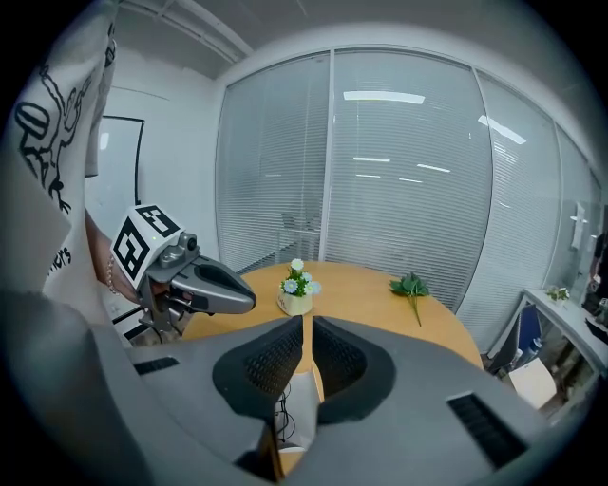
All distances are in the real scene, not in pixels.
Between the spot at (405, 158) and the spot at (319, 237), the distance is 75 cm.
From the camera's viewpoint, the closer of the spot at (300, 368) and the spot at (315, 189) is the spot at (300, 368).
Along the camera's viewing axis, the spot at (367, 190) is 81 cm out.
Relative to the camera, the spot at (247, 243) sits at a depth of 124 cm.
